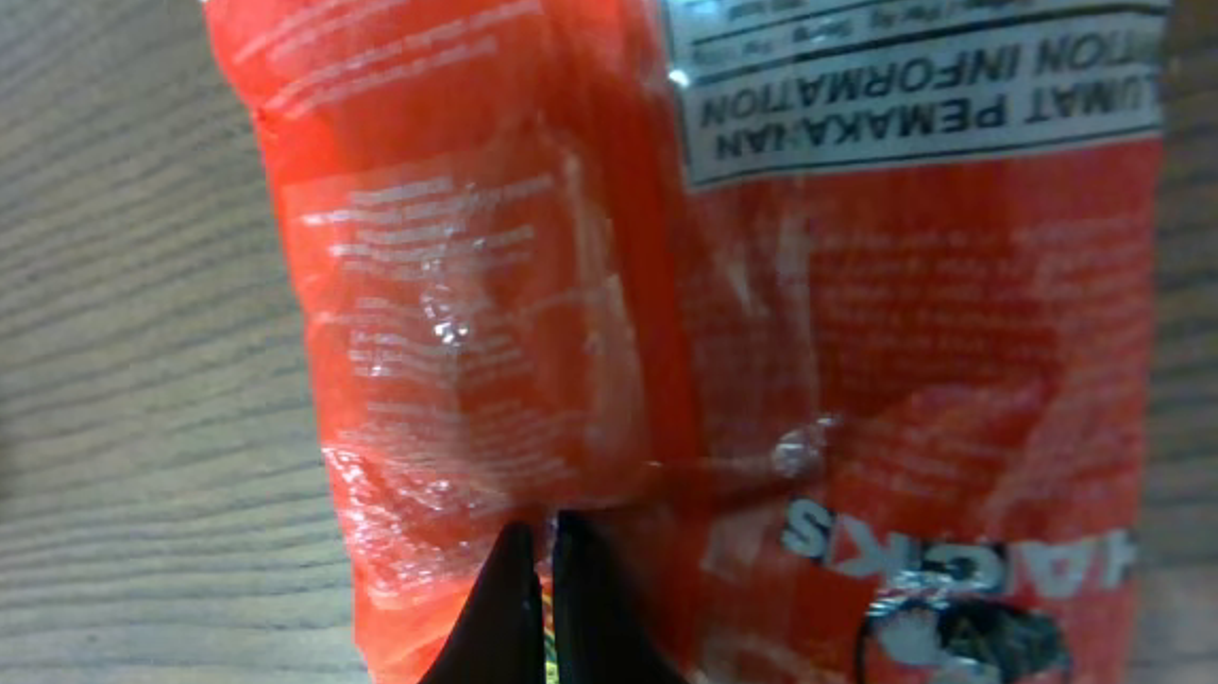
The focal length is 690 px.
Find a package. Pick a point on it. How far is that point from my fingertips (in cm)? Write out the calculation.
Where the fingertips would meet: pixel (530, 579), depth ≈ 9.5 cm
Package: pixel (715, 194), depth ≈ 8.5 cm
Ahead = object depth − fingertip depth = 8.5 − 9.5 = -1.0 cm
Right of the fingertips ≈ 2.3 cm
Down from the fingertips ≈ -5.1 cm
Distance = √(ahead² + right² + down²) = √((-1.0)² + 2.3² + (-5.1)²) = 5.7 cm
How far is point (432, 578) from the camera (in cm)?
10.4
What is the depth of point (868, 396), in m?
0.081
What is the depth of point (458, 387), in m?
0.096
